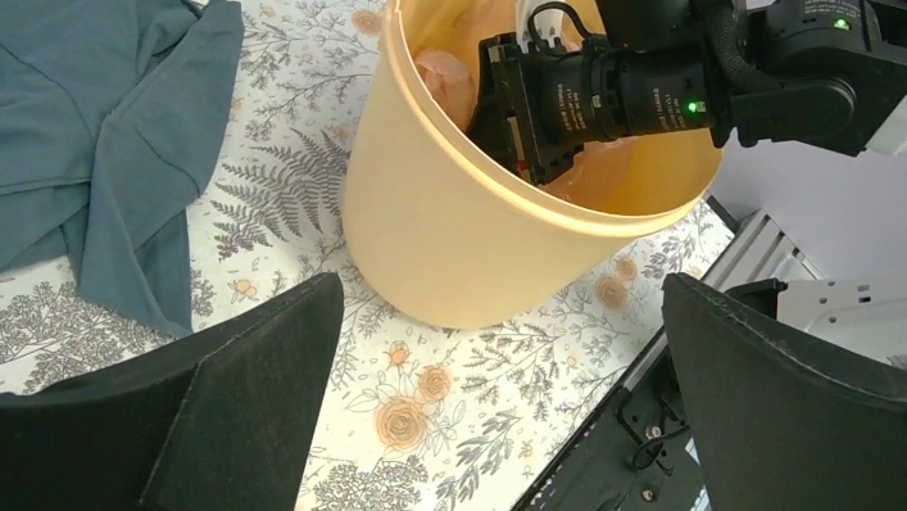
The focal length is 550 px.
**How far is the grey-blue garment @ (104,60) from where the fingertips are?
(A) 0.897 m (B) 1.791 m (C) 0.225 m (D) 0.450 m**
D

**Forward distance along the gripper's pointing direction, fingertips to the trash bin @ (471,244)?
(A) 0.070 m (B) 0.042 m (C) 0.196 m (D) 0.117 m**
D

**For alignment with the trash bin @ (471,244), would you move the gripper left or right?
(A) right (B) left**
B

